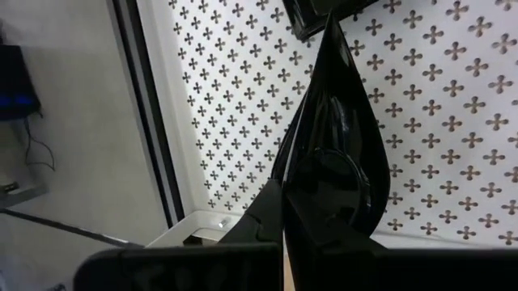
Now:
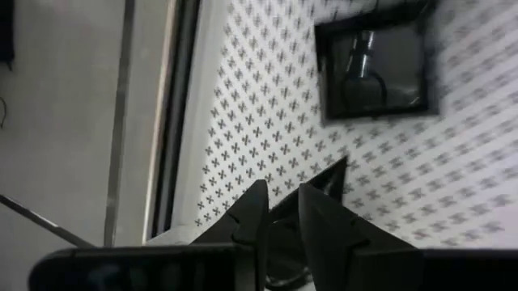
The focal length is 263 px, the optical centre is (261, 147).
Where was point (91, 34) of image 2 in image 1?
[93, 60]
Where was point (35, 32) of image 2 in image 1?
[47, 76]
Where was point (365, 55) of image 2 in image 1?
out of view
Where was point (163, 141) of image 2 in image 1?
[146, 128]
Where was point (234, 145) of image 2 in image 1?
[217, 106]
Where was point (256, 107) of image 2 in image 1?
[226, 52]
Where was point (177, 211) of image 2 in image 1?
[186, 198]
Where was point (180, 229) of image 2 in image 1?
[196, 214]
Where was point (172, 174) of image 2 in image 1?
[167, 160]
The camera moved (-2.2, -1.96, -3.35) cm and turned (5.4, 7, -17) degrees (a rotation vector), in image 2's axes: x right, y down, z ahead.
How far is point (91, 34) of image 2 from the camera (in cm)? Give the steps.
Match in image 1: (93, 60)
Lens distortion: small
Without the rotation = (93, 60) rotated by (-5.4, -7, 17) degrees = (84, 29)
Parallax in x = 84 − 91 = -7 px, too small to triangulate
Depth by eye ≈ 154.0 cm
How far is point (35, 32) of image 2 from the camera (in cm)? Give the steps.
Match in image 1: (47, 76)
Lens distortion: small
Without the rotation = (47, 76) rotated by (-5.4, -7, 17) degrees = (27, 27)
Parallax in x = 27 − 35 = -8 px, too small to triangulate
Depth by eye ≈ 175.0 cm
